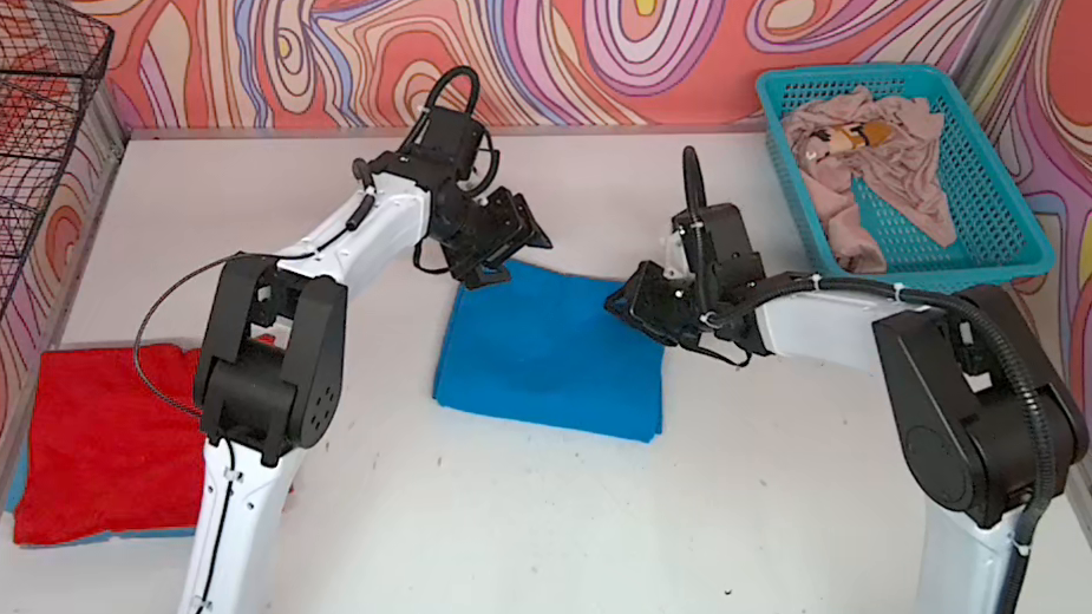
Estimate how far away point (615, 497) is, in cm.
89.9
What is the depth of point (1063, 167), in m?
1.026
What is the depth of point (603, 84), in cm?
124.0
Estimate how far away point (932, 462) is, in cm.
55.7
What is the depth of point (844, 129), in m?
1.164
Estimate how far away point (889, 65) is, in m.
1.206
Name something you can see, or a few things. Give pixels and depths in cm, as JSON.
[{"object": "beige t shirt", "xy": [893, 145], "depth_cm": 117.7}]
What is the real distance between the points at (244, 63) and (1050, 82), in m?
1.037
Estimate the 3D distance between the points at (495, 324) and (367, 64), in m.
0.427
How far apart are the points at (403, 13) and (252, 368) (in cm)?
63.8
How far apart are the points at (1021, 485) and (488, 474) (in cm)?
52.1
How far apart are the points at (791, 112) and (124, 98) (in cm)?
93.6
